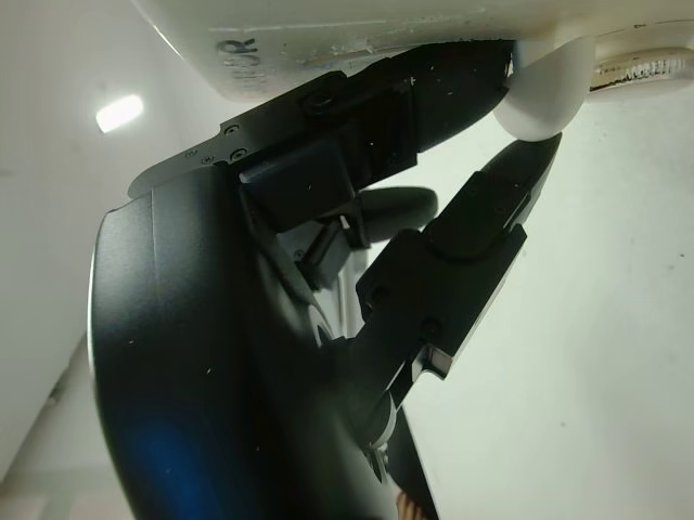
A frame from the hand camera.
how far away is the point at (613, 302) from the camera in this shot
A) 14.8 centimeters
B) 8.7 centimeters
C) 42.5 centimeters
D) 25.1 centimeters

A

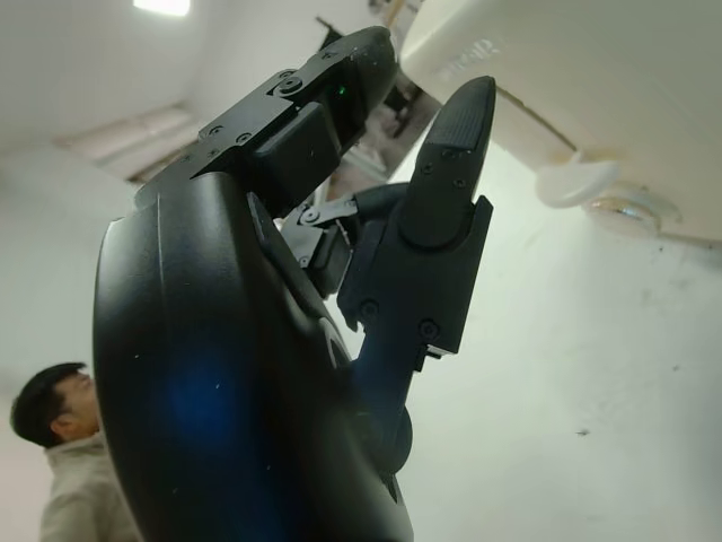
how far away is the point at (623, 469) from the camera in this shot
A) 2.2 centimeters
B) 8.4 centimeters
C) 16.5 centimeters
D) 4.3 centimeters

C

